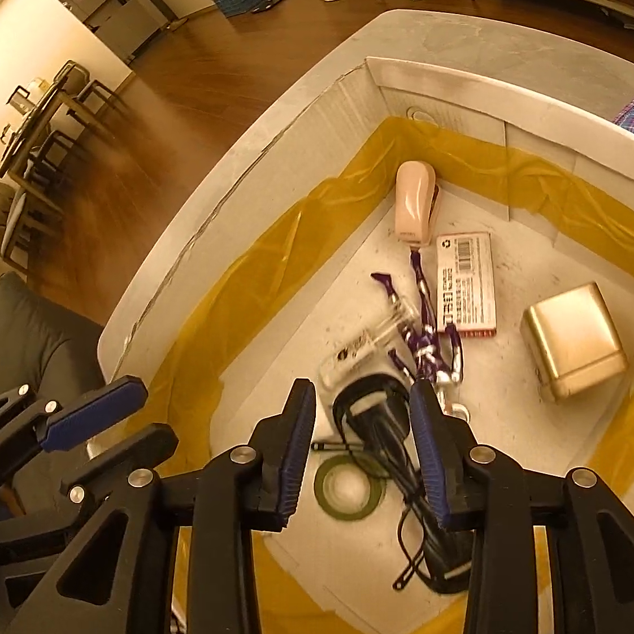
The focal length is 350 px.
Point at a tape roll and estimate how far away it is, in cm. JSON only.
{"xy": [350, 487], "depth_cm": 21.0}
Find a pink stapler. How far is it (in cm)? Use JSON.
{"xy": [415, 204], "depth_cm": 22.7}
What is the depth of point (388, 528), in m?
0.191
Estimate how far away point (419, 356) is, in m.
0.210
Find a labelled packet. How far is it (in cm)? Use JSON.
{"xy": [466, 283], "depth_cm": 21.4}
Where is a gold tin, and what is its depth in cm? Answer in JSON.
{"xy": [573, 348], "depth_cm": 14.9}
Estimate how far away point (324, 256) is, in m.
0.248
